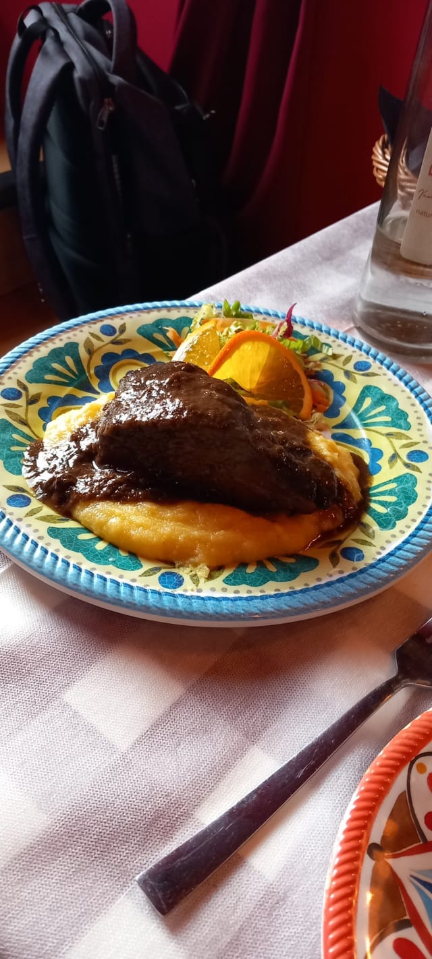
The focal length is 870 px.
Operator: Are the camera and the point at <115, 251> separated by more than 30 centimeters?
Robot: Yes
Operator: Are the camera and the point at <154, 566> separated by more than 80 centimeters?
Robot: No
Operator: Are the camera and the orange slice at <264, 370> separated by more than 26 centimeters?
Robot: Yes
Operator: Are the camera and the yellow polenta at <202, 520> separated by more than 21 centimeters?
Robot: Yes
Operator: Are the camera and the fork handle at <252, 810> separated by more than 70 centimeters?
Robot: No
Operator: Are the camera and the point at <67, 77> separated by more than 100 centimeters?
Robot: No
